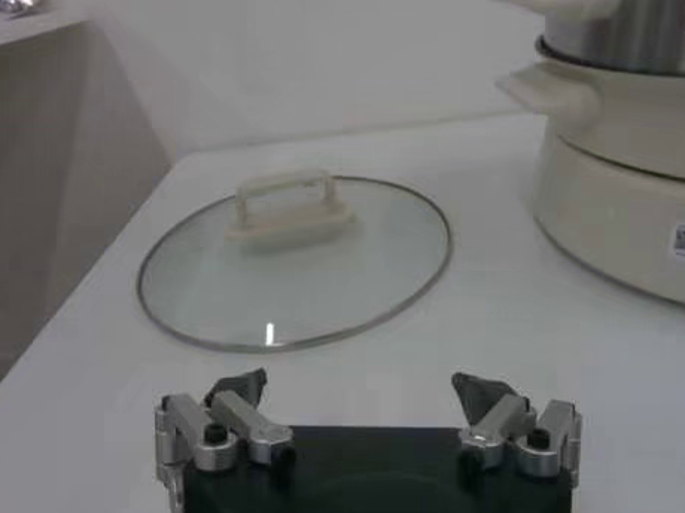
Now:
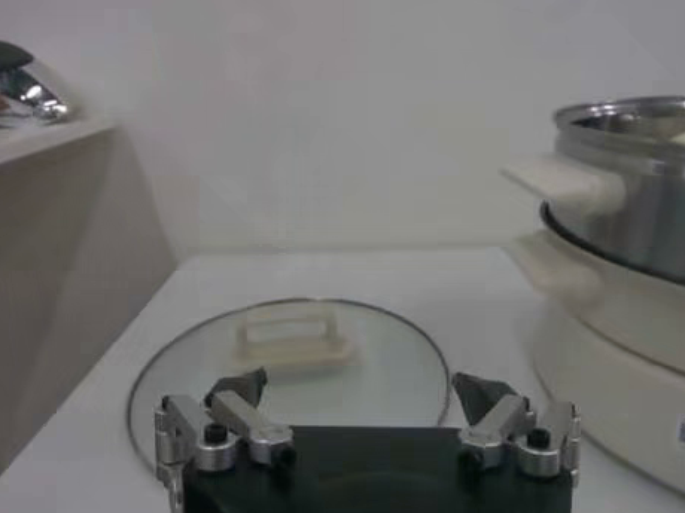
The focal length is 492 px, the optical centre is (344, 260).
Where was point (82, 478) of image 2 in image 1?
[103, 344]
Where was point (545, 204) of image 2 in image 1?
[541, 38]
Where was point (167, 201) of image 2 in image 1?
[152, 98]
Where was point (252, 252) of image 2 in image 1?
[246, 145]
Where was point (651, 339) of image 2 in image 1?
[649, 149]
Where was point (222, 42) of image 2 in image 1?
out of view
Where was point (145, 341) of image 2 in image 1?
[148, 230]
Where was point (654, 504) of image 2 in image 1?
[651, 316]
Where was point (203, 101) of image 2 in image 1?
out of view
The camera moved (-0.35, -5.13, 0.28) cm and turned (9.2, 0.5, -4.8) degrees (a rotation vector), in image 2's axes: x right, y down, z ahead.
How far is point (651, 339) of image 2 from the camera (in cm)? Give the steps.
Same point in image 1: (649, 149)
Lens distortion: small
Corrected for the turn = (649, 149) rotated by (-9.2, -0.5, 4.8) degrees = (642, 255)
Disparity in y = 255 - 339 = -84 px
Pixels from centre = 255 - 260 = -5 px
Depth = (focal length * move down - pixels from centre * move ahead) / disparity = (492 * (-5.13) - (-5) * 0.28) / (-84) = (-2523.96 - (-1.4)) / (-84) = -2522.56 / (-84) = 30.0 cm
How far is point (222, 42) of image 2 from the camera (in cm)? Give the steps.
Same point in image 1: out of view, so can't triangulate
Estimated depth ≈ 61.1 cm
